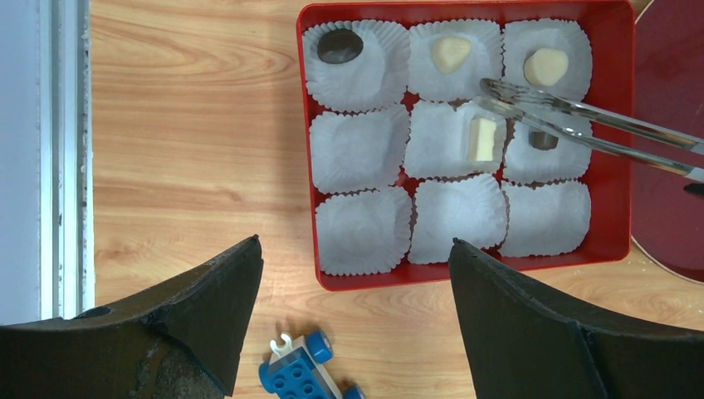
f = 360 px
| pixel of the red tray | (390, 281) |
